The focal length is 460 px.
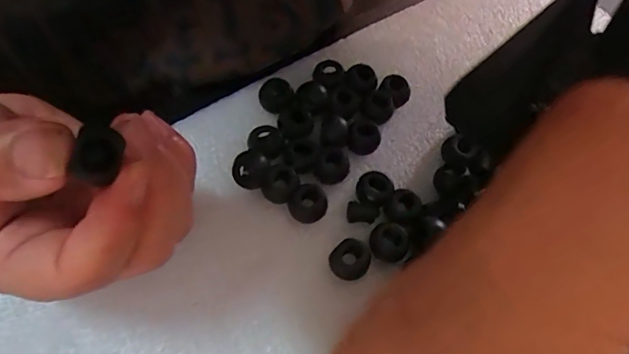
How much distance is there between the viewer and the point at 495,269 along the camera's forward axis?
0.423 feet

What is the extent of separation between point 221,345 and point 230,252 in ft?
0.128

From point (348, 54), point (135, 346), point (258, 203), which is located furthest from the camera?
point (348, 54)

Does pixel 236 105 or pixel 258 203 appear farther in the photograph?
pixel 236 105

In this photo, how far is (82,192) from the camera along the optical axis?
0.571 ft

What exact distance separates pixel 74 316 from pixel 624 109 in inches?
8.14

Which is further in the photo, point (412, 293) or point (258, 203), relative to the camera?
point (258, 203)

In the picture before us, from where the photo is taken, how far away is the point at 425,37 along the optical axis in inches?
11.01

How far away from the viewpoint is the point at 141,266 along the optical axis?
15.5 centimetres

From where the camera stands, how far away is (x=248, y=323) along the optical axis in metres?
0.193

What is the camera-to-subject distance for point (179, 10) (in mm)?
246

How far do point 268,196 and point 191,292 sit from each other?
5.4 centimetres

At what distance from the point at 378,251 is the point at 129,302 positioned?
0.359ft

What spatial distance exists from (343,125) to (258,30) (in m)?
0.065

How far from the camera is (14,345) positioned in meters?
0.181

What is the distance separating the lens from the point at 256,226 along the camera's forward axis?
211mm

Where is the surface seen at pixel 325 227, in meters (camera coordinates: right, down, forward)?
(0.005, 0.024, 0.217)

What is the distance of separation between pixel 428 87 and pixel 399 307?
0.502 feet

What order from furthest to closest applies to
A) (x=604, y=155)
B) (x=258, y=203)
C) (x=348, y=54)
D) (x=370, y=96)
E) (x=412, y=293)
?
(x=348, y=54) > (x=370, y=96) > (x=258, y=203) > (x=412, y=293) > (x=604, y=155)

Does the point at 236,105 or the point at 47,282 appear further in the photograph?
the point at 236,105

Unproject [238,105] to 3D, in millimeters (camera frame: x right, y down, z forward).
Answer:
(-40, -38, 244)

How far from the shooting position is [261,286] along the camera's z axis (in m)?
0.200

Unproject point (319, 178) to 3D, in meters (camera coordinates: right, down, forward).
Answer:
(0.002, 0.000, 0.224)
